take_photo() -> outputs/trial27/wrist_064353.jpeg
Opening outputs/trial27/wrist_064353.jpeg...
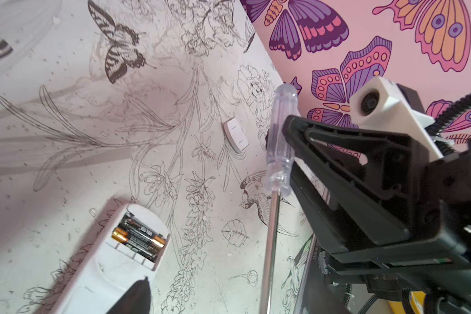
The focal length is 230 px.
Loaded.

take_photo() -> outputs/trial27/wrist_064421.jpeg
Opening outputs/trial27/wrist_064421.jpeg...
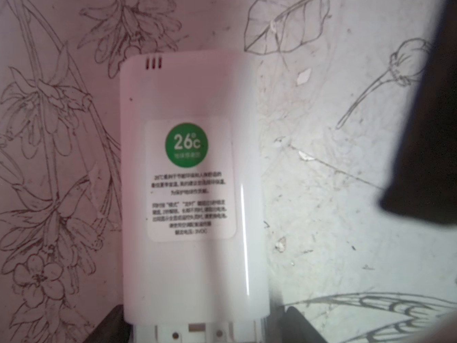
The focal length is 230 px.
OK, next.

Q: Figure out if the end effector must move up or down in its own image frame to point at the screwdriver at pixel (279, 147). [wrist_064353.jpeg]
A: Camera frame says up.
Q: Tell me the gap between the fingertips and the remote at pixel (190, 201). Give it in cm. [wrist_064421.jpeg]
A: It measures 4.8 centimetres.
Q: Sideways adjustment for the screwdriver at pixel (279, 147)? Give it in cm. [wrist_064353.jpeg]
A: Something like 3.2 centimetres to the right.
